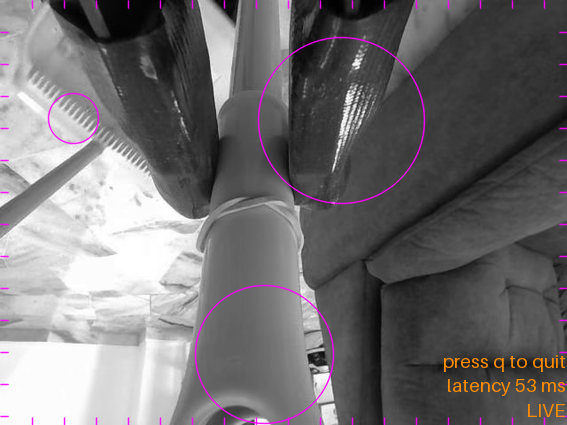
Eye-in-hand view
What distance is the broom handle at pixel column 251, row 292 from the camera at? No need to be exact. roughly 7 centimetres
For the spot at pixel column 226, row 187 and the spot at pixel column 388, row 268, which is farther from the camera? the spot at pixel column 388, row 268
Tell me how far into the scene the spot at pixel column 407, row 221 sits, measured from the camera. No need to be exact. roughly 79 centimetres
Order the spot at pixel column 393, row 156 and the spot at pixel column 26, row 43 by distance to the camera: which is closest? the spot at pixel column 26, row 43
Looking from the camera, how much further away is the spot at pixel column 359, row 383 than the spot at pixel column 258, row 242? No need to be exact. roughly 75 centimetres
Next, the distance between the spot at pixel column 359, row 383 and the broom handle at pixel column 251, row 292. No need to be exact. roughly 86 centimetres
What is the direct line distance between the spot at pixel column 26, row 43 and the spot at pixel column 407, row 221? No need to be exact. roughly 71 centimetres
